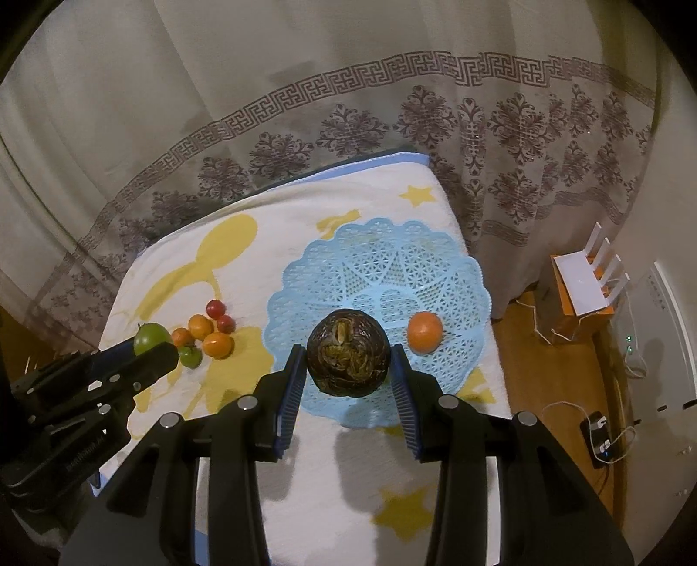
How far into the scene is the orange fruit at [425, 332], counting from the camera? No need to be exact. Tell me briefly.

The orange fruit at [425, 332] sits about 0.23 metres away.

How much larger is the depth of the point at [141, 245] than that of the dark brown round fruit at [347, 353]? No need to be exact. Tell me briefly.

Roughly 0.55 metres farther from the camera.

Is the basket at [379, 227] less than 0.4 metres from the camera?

yes

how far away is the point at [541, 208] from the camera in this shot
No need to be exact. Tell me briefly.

It's roughly 0.55 metres from the lens.

